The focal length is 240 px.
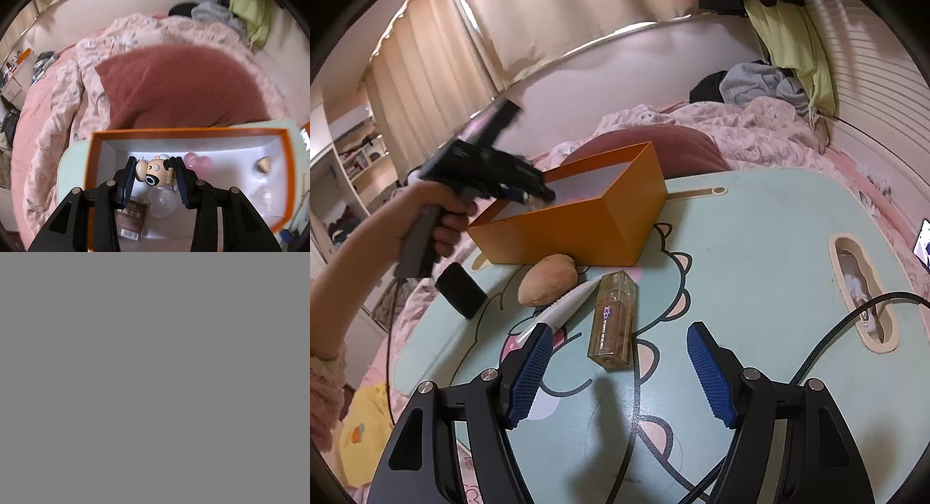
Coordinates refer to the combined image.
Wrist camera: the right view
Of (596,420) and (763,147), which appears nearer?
(596,420)

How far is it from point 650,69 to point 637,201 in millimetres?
1223

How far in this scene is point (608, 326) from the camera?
14.0cm

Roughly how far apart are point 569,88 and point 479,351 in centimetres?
141.7

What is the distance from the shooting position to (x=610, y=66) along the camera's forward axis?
3.151ft

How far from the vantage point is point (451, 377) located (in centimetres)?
17.1

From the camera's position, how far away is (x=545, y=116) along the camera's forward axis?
122.6cm

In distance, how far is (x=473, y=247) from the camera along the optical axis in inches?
19.49

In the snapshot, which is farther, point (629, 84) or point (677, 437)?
point (629, 84)

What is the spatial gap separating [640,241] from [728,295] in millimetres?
91

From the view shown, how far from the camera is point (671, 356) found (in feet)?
0.419

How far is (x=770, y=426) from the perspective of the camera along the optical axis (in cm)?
4.5

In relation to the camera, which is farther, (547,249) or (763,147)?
(763,147)

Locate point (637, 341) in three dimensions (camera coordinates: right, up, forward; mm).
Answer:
(11, -48, 144)

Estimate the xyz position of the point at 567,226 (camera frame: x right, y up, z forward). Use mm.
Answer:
(-43, 31, 192)

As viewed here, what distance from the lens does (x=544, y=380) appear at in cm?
14.3

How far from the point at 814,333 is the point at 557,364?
0.164 meters
